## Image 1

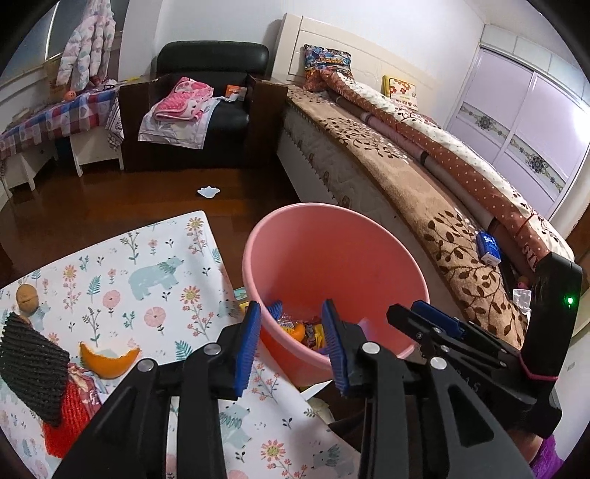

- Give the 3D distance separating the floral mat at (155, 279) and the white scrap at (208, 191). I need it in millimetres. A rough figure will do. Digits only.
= 956
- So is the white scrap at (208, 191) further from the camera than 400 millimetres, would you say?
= Yes.
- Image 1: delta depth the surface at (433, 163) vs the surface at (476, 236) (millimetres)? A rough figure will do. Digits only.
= 204
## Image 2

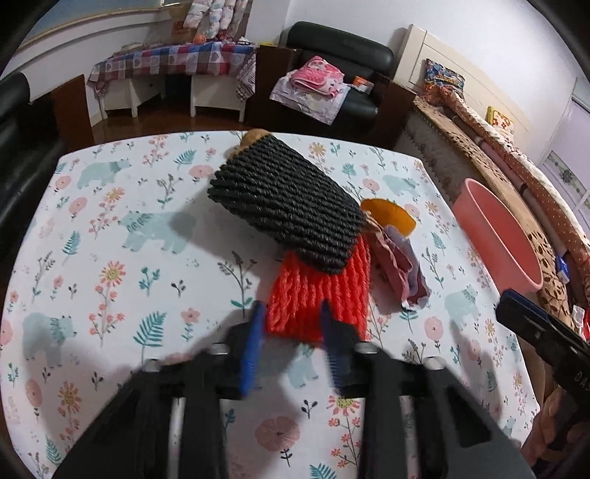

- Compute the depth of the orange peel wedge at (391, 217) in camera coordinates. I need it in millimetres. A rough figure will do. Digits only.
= 176
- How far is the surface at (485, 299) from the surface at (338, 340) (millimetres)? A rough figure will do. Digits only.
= 215
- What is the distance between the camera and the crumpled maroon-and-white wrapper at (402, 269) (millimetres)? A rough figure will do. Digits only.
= 152
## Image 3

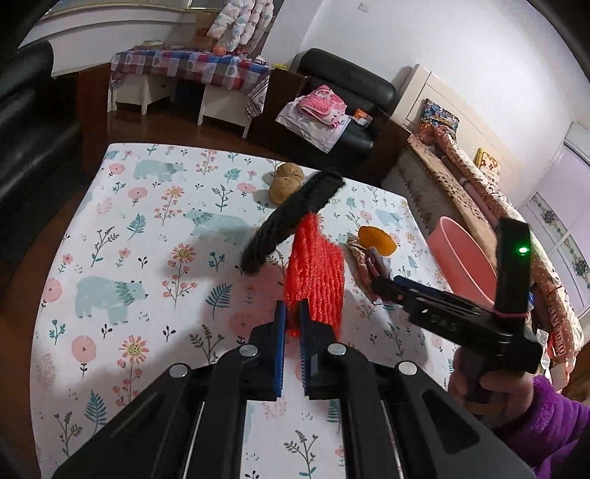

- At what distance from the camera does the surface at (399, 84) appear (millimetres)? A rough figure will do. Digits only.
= 1399
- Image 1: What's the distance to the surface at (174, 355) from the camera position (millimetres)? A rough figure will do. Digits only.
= 167
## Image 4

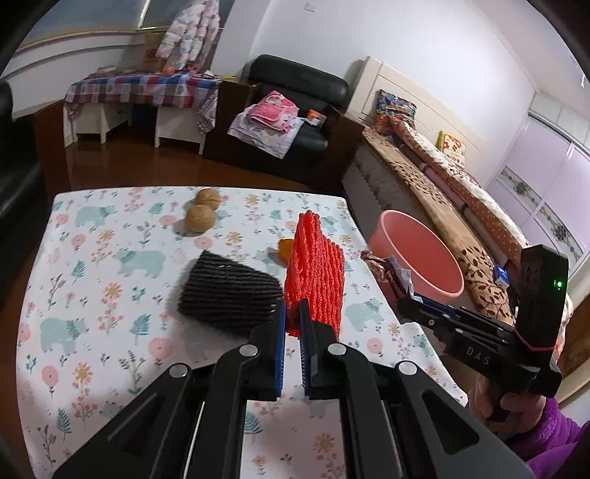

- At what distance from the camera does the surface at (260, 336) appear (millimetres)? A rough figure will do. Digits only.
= 84
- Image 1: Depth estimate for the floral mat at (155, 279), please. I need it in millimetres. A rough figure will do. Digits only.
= 207
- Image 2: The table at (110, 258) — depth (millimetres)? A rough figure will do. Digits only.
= 123
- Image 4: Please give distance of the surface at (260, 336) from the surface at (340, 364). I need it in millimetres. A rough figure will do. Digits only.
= 34
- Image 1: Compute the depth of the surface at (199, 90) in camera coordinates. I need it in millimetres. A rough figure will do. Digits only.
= 969
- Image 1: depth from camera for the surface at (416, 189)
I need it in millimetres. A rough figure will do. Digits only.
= 497
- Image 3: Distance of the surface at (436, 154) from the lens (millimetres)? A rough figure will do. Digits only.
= 1268
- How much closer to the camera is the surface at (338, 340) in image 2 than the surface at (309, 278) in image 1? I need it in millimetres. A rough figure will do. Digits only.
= 290
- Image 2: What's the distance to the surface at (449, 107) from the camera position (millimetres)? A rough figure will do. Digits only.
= 977
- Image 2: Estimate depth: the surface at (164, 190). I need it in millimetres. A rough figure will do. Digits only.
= 168
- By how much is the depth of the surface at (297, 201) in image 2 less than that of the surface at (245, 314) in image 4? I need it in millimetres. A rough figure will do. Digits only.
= 69
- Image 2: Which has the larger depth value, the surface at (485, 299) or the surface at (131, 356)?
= surface at (485, 299)
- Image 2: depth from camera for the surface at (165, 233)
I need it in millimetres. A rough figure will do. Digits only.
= 145
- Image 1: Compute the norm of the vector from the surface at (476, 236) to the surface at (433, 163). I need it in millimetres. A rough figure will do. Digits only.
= 328
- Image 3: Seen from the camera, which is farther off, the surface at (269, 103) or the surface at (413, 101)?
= surface at (413, 101)
